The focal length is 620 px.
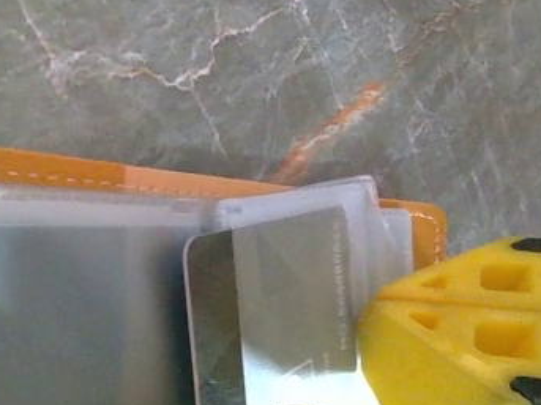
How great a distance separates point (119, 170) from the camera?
0.103 m

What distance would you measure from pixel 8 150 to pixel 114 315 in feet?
0.100

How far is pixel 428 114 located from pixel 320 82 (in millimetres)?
46

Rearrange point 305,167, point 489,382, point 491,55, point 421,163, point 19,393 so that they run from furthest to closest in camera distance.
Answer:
point 491,55 → point 421,163 → point 305,167 → point 489,382 → point 19,393

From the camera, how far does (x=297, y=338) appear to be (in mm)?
117

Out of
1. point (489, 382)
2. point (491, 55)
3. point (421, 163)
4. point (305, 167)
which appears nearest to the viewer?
point (489, 382)

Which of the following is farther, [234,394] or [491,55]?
[491,55]

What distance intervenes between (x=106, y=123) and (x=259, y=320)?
43mm

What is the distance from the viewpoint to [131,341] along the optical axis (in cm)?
10.0

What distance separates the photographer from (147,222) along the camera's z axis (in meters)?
0.105

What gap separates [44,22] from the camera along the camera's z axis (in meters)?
0.095

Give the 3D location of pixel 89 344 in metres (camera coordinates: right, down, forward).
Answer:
(-0.028, 0.022, 0.094)

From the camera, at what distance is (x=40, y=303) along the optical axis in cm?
8.9

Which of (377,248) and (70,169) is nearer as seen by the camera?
(70,169)

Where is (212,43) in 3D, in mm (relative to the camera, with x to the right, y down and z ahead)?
(-11, -31, 120)

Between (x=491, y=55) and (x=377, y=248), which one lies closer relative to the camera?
(x=377, y=248)

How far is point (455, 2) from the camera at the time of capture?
18.9 centimetres

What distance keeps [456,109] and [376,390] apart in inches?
3.64

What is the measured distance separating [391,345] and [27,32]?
90 mm

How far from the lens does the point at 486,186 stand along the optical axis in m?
0.201

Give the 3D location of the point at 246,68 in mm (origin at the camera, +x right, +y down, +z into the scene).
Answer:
(-5, -27, 126)

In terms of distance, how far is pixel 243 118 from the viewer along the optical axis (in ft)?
0.410

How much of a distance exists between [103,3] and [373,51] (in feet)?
0.253
